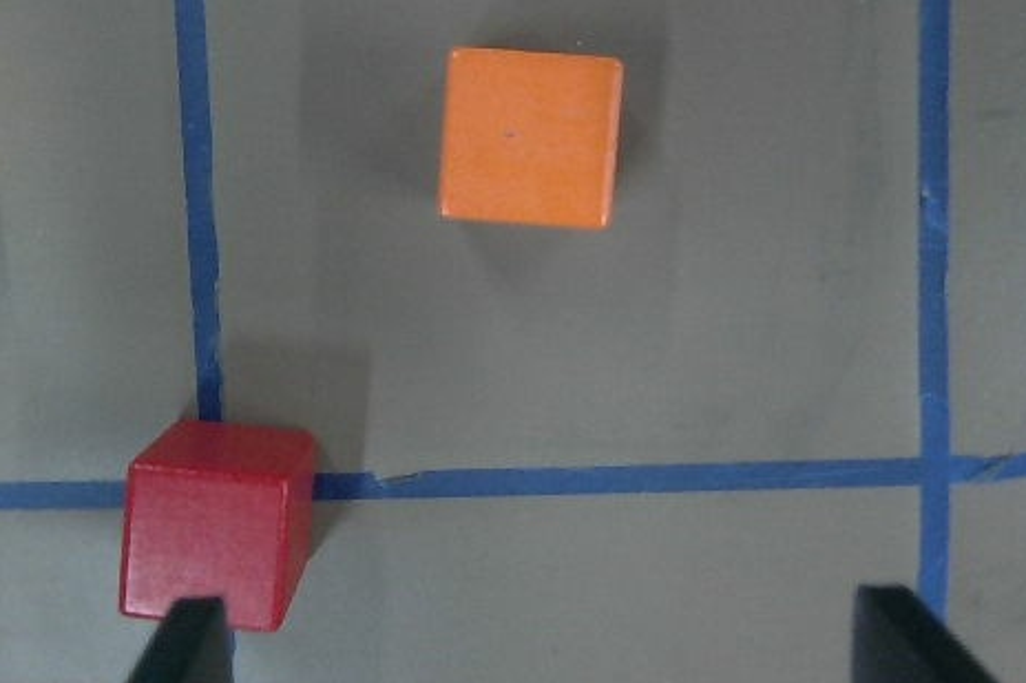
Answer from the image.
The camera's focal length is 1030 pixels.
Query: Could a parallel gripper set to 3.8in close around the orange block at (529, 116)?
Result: Yes.
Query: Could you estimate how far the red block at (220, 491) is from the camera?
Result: 30.4cm.
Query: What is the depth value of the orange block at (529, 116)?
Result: 29.0cm or so.
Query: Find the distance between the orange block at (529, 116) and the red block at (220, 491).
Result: approx 14.2cm
